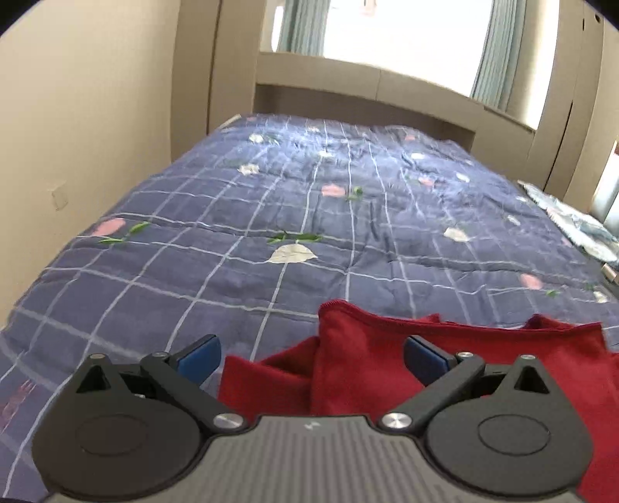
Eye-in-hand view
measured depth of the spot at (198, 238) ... 305 mm
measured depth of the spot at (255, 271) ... 279 mm
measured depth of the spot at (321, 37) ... 1478 mm
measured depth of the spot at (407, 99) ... 1368 mm
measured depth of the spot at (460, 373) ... 79 mm
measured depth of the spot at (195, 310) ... 225 mm
